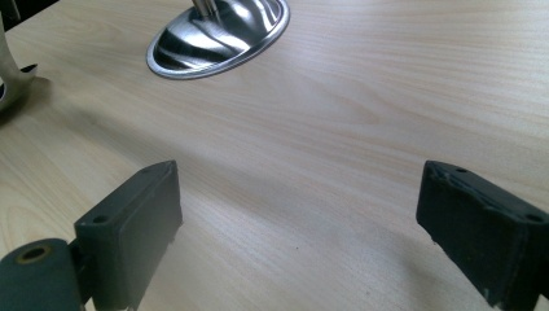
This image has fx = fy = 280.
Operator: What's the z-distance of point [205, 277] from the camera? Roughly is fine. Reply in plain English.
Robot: Around 0.13 metres.
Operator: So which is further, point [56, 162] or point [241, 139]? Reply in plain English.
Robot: Farther: point [56, 162]
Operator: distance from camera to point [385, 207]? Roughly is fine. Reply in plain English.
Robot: Depth: 0.13 metres.
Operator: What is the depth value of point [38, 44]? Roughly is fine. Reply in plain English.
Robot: Roughly 0.39 metres from the viewpoint.
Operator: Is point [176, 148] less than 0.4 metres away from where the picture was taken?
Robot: yes
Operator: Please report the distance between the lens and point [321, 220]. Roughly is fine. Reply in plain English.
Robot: 0.14 metres.
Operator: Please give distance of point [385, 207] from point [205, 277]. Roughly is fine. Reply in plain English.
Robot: 0.09 metres
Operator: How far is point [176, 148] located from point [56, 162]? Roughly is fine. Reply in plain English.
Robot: Roughly 0.10 metres.
